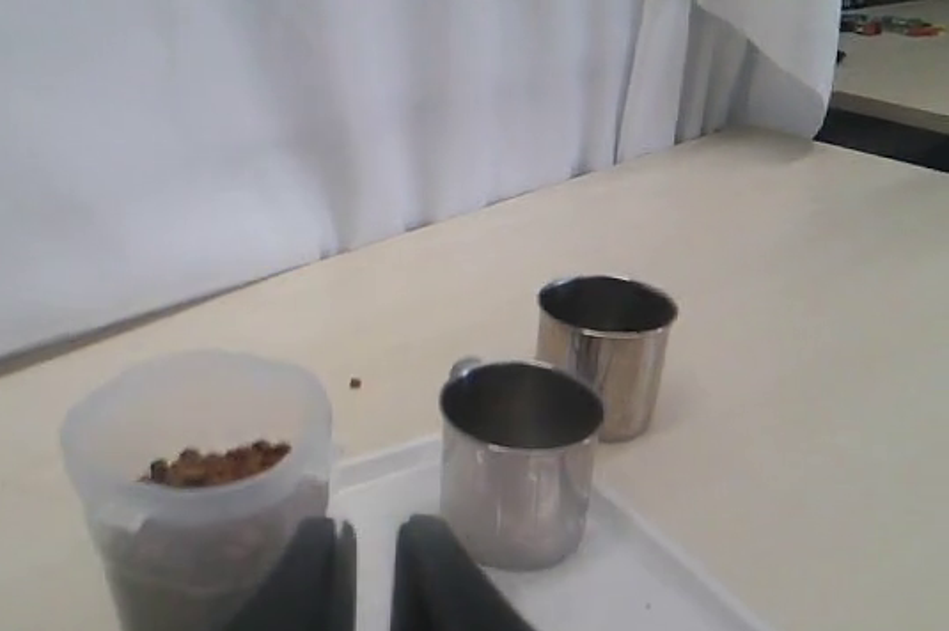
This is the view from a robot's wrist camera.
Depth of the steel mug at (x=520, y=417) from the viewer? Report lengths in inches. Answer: Its depth is about 18.9 inches.
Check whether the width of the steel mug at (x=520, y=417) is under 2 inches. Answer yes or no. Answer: No.
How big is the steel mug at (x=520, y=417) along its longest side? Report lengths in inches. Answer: I'd put the steel mug at (x=520, y=417) at 4.3 inches.
